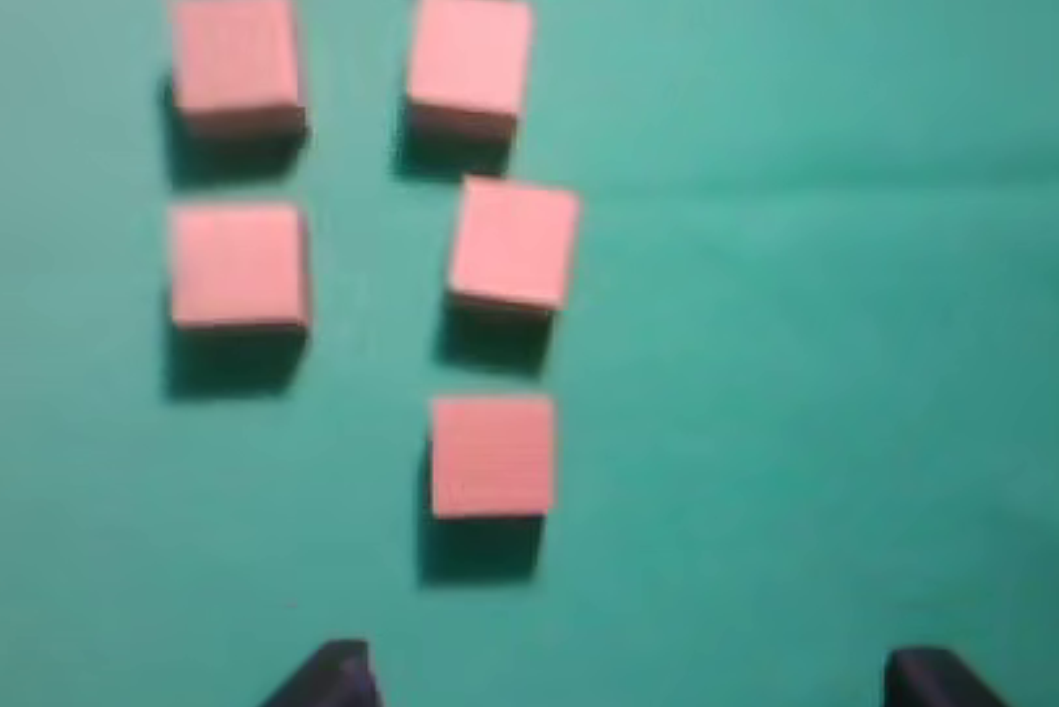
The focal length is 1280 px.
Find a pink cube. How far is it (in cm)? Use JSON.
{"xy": [241, 254], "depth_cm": 30.7}
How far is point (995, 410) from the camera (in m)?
0.36
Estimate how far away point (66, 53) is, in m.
0.33
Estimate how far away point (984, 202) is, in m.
0.37
